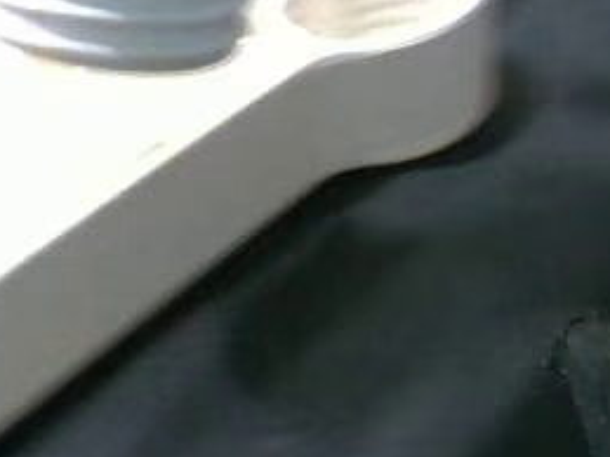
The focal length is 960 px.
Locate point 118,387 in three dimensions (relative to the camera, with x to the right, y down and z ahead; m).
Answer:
(-0.041, 0.035, 0.206)

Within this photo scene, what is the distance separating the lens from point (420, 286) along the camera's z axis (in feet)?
0.718

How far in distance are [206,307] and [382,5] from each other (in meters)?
0.110

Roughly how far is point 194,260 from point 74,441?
2.02 inches

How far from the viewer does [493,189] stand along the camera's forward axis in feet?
0.795

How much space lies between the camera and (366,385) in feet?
0.646

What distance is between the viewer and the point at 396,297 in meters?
0.217

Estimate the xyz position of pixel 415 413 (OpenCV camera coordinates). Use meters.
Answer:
(0.021, 0.037, 0.189)

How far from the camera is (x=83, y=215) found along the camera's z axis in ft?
0.628

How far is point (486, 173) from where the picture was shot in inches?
9.75

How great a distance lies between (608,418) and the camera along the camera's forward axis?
98mm

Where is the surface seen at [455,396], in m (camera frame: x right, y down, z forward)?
(0.029, 0.034, 0.191)

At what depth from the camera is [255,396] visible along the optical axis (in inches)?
7.82

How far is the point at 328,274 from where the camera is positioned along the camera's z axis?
226 mm
